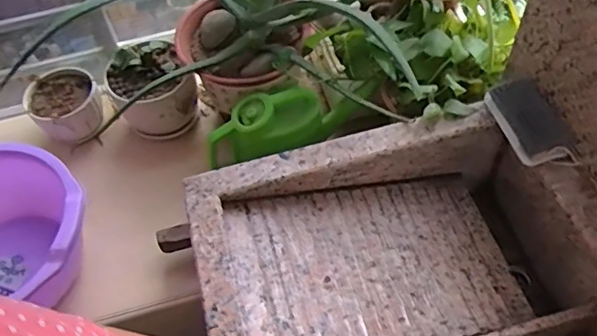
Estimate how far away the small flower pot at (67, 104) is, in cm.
113.1
